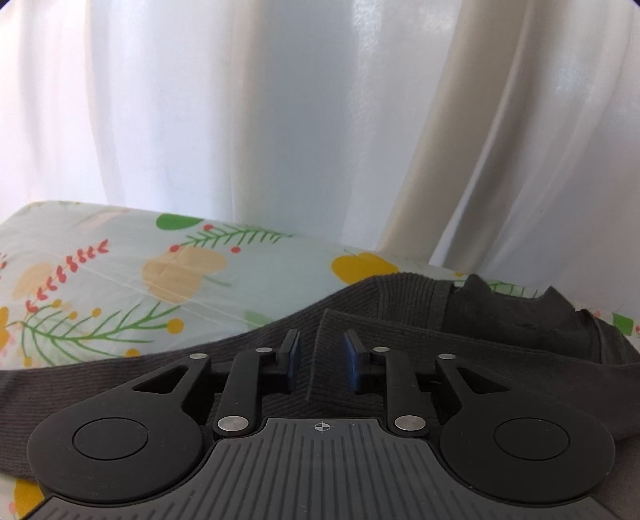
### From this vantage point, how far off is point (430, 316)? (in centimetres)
Estimated at 21.8 cm.

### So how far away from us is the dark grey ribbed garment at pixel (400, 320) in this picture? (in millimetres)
221 mm or so.

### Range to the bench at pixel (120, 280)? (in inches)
Approximately 9.1 in.

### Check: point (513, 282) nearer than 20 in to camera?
Yes

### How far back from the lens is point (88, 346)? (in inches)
The depth is 6.9 in.

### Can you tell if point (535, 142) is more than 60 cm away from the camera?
No

